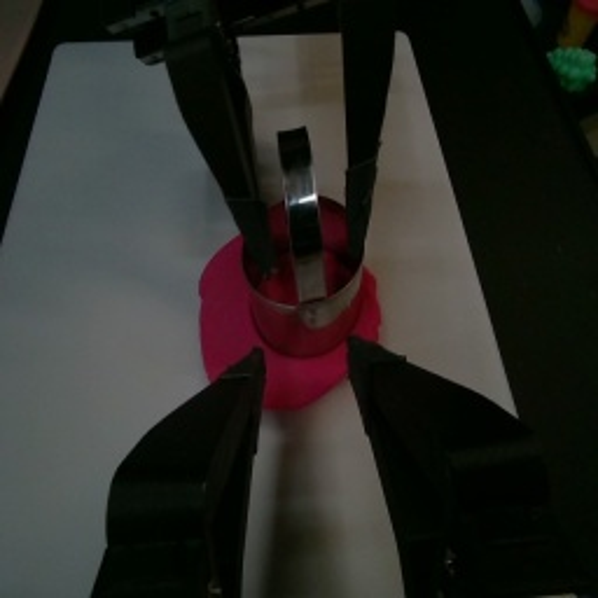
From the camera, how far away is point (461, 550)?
0.227ft

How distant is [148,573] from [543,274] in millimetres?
235

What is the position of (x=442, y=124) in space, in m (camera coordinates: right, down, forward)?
(0.103, -0.094, 0.260)

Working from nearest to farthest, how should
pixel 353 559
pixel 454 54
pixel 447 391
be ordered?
1. pixel 447 391
2. pixel 353 559
3. pixel 454 54

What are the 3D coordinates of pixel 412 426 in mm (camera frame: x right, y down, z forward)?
(27, 23, 88)

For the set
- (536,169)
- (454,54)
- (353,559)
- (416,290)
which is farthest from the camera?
(454,54)

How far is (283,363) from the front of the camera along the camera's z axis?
17.4cm

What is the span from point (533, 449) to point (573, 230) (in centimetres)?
20.9

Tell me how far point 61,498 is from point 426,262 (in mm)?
208

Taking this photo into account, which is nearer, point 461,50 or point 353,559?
point 353,559

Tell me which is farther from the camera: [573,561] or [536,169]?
[536,169]

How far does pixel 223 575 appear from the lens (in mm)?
95

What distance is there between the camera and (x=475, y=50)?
0.292 metres

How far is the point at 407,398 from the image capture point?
9.3 cm

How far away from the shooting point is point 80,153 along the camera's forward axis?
0.787 feet

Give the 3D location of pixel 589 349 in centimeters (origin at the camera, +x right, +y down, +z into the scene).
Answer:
(16.0, 2.0, 19.9)

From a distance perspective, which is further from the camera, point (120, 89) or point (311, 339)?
point (120, 89)

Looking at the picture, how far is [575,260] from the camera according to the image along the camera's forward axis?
220 mm

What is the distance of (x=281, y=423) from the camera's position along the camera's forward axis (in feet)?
0.586

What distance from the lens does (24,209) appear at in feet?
0.729

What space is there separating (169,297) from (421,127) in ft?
0.627

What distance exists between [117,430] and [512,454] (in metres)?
0.168
